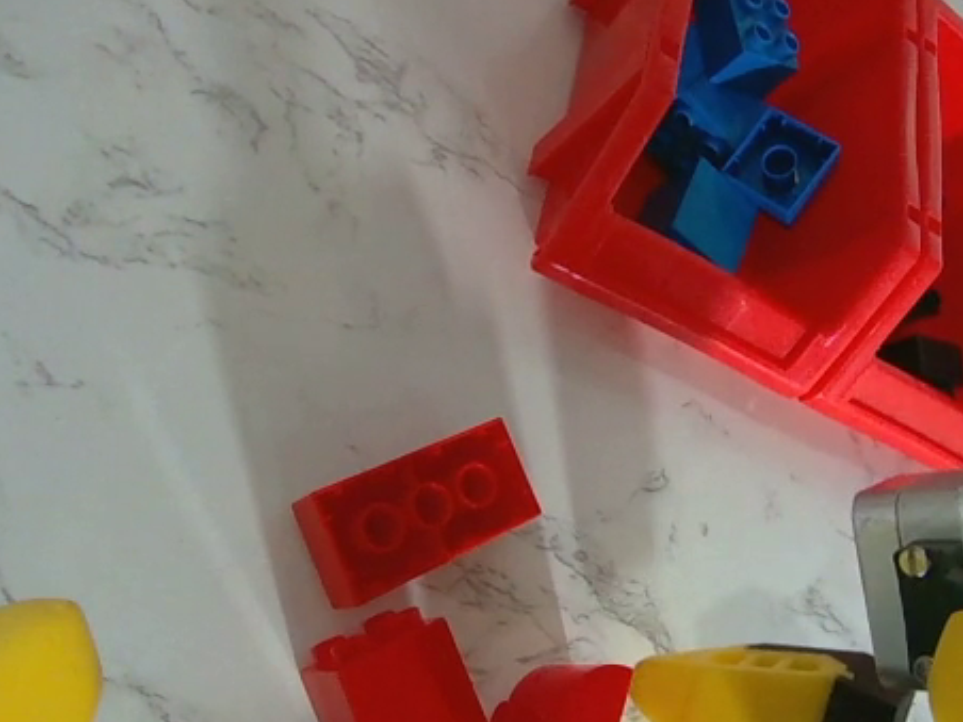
Q: If this photo were printed on thin paper and viewed from the printed side, on which side would the blue lego at pixel (699, 209) be: right or left?
A: Right.
Q: If only the right half of the picture were kept, would the blue lego at pixel (699, 209) be cropped out?
A: No.
Q: In a y-up frame laid over the photo, is the y component of the offset vector from the blue plastic brick at pixel (785, 162) toward the red lego at pixel (395, 520) positive or negative?
A: Negative.
Q: Turning the photo upside down by flipping it top to bottom, on which side would the blue plastic brick at pixel (785, 162) appear, left or right?
A: Right.
Q: If a robot that mixes up left and right were told to grab the one on the left in this view, which of the blue plastic brick at pixel (785, 162) or the red lego at pixel (395, 520) would it grab?
A: The blue plastic brick.
Q: Which of the blue plastic brick at pixel (785, 162) or the red lego at pixel (395, 520) sits with a smaller gap to the image's upper border?
A: The blue plastic brick.
